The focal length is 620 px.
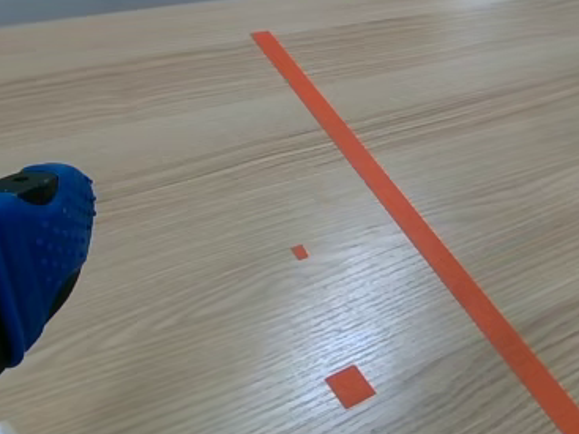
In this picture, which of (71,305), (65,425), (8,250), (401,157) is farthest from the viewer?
(401,157)

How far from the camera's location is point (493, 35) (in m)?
0.57

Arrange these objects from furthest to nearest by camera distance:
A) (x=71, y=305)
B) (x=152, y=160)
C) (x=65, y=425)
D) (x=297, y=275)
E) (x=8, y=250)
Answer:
1. (x=152, y=160)
2. (x=297, y=275)
3. (x=71, y=305)
4. (x=65, y=425)
5. (x=8, y=250)

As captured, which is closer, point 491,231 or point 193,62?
point 491,231

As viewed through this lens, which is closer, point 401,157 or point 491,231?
point 491,231

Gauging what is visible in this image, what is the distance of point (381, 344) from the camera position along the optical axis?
0.34 metres

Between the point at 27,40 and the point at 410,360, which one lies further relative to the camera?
the point at 27,40

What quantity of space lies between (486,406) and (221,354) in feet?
0.46

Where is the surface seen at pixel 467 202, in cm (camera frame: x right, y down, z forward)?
(12.1, -1.0, 42.2)

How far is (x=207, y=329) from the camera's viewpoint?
1.098ft

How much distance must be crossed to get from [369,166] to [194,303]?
0.16 m

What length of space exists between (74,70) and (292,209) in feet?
0.65

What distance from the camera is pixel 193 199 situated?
15.36 inches

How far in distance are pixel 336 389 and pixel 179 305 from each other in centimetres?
9.5

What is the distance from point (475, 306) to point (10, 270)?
316 millimetres

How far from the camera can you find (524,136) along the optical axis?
47.8 centimetres

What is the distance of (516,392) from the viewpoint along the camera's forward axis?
1.104 ft

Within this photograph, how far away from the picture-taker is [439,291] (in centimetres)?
37.1

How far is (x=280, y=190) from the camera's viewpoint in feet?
1.33

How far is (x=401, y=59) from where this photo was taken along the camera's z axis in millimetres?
522

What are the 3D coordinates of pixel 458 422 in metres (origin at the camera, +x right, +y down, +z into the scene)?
(0.085, 0.103, 0.321)

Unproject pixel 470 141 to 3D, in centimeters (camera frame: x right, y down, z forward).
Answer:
(13.7, -5.8, 46.5)

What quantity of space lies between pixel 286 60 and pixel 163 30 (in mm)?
104
